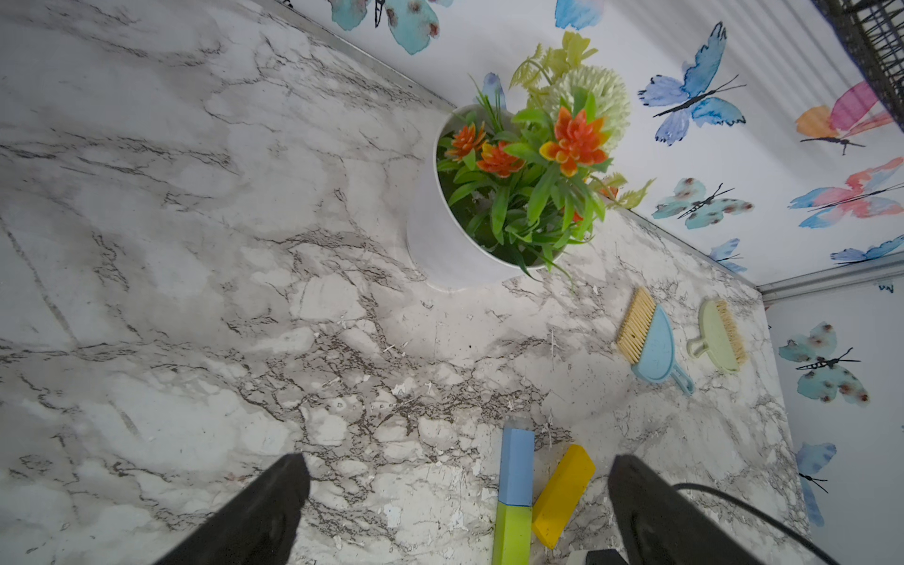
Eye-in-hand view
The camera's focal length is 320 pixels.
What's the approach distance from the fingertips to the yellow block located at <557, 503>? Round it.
0.13m
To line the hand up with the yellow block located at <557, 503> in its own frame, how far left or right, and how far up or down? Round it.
right 0.10m / down 0.23m
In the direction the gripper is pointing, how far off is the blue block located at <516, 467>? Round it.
0.13m
